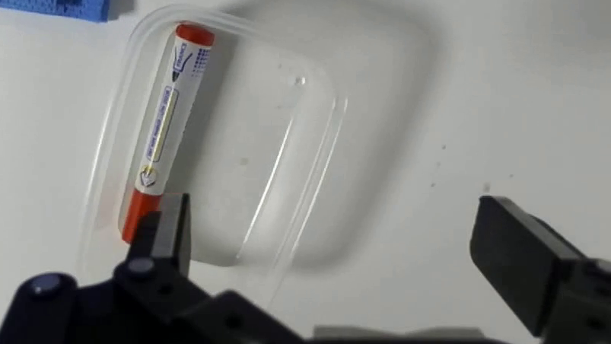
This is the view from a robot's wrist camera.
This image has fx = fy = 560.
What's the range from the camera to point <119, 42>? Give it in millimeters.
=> 295 millimetres.
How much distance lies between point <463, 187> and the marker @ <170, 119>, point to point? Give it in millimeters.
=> 186 millimetres.
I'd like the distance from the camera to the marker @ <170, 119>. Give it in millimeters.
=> 316 millimetres.
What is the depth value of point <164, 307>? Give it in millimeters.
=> 101 millimetres.
